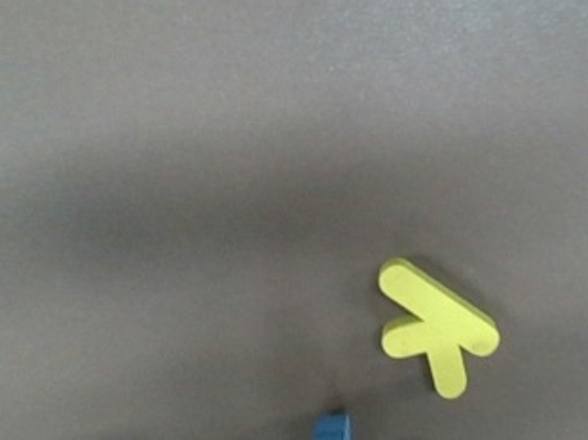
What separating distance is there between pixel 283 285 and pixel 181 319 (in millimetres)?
27

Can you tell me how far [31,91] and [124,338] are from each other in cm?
6.4

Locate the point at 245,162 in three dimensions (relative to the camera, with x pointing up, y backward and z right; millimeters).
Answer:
(14, -179, -11)

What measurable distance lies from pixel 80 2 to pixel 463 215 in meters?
0.102

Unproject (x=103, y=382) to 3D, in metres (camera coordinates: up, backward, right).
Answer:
(-0.042, -0.193, -0.049)

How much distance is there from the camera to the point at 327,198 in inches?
7.03

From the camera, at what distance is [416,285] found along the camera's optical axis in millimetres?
171

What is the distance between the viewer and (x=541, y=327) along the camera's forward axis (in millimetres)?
178

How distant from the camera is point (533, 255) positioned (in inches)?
6.90

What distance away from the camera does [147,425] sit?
0.194 m

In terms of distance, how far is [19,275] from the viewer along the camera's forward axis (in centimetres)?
19.1

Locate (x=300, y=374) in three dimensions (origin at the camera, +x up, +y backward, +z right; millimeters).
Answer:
(-40, -187, 2)

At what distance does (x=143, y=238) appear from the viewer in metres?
0.185

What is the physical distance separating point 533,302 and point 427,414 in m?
0.040

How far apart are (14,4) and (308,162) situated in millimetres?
76

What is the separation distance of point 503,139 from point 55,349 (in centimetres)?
12.4

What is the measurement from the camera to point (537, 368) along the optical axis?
18.0 cm

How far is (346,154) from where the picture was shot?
0.176m
